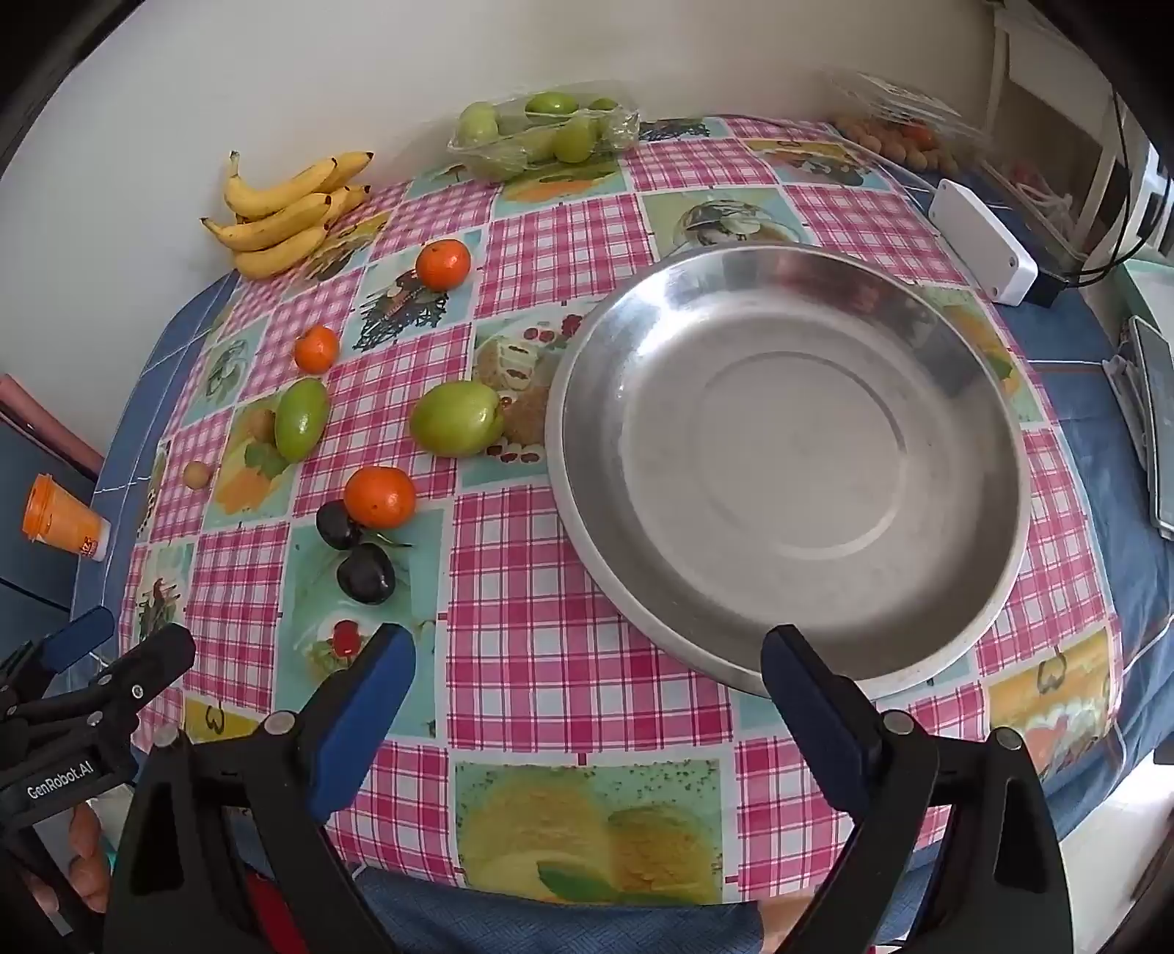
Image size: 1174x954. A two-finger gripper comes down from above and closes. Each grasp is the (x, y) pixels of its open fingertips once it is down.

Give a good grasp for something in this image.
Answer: [[283, 486], [346, 374]]

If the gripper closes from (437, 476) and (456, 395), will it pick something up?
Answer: Yes

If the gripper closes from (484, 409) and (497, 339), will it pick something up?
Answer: No

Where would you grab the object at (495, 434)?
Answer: [[441, 481], [500, 387]]

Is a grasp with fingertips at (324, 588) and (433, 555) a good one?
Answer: Yes

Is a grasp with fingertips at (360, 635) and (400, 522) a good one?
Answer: No

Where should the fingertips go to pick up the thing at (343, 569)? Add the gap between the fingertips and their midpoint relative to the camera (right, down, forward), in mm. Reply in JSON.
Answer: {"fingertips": [[327, 603], [432, 559]], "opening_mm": 71, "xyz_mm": [-106, 40, 209]}

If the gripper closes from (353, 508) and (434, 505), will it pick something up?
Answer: Yes

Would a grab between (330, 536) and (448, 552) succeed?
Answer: No

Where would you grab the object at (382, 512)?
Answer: [[340, 512], [453, 498]]

